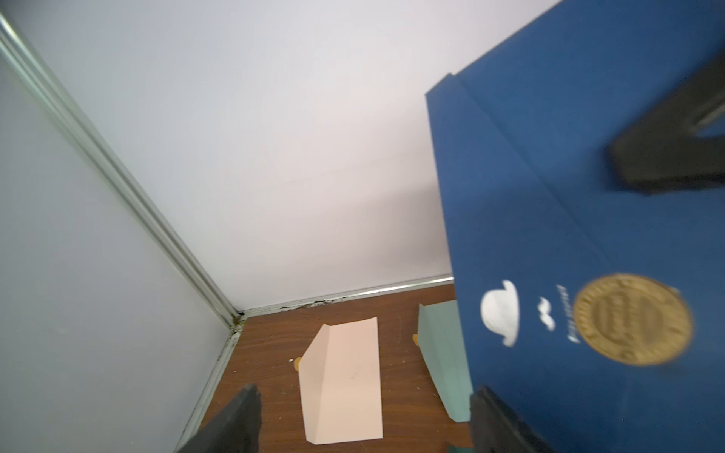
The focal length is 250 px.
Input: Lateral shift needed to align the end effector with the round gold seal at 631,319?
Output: Right 3 in
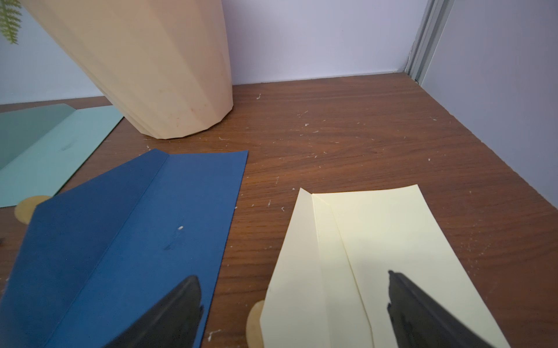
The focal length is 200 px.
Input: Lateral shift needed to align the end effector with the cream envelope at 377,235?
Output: Right 4 in
